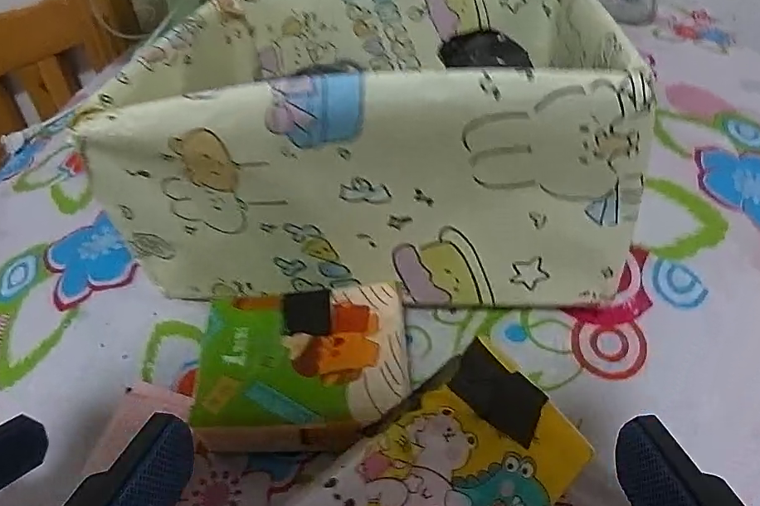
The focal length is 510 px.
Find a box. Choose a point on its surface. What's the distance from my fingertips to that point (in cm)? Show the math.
Where the fingertips would meet: at (407, 414), depth ≈ 12.9 cm
Box: at (294, 370), depth ≈ 15.7 cm
Forward = object depth − fingertip depth = 15.7 − 12.9 = 2.8 cm
Right of the fingertips ≈ -3.6 cm
Down from the fingertips ≈ -0.6 cm
Distance = √(forward² + right² + down²) = √(2.8² + (-3.6)² + (-0.6)²) = 4.6 cm
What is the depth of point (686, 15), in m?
0.438
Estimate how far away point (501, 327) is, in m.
0.193
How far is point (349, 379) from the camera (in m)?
0.153
